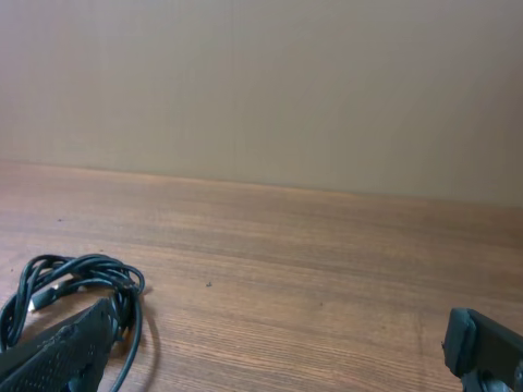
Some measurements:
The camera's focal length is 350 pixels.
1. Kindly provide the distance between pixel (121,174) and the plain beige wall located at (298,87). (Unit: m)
Roughly 0.386 meters.
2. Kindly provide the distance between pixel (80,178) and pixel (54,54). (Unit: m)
Roughly 0.230 meters.
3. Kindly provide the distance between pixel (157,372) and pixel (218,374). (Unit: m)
Roughly 0.052 meters.
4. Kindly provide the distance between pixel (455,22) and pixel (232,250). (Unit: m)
Roughly 0.450 meters.
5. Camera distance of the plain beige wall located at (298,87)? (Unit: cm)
Roughly 57.8 centimeters.
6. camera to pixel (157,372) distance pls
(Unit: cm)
Roughly 30.3 centimeters.
